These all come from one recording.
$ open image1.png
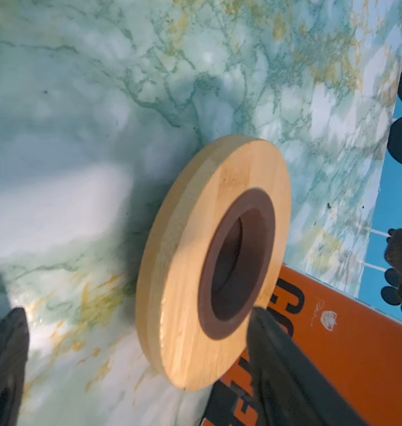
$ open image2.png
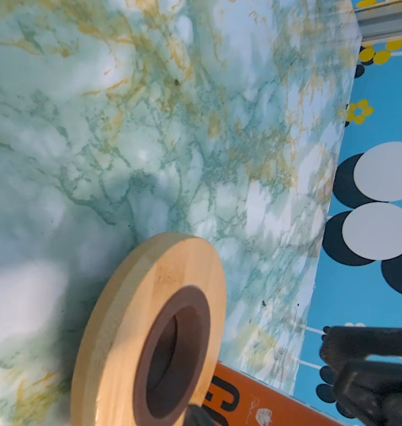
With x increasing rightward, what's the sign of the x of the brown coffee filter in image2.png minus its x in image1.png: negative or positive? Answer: negative
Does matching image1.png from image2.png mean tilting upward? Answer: no
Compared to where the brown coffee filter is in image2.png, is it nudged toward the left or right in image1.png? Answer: right
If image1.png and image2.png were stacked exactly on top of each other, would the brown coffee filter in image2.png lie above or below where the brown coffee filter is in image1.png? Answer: below
